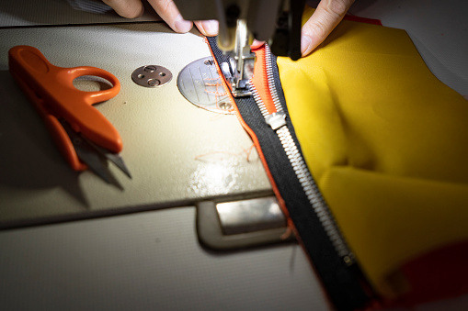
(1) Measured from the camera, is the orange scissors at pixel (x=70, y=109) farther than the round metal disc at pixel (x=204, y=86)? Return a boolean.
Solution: false
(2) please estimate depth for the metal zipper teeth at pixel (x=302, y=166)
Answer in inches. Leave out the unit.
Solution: 9.5
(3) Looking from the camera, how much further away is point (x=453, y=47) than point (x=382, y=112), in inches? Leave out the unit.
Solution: 3.2
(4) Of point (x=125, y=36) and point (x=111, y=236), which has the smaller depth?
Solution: point (x=111, y=236)
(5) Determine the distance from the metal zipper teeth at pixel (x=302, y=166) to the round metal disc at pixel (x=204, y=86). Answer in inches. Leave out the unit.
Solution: 3.7
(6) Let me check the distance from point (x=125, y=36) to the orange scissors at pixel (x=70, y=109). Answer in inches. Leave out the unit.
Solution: 4.4
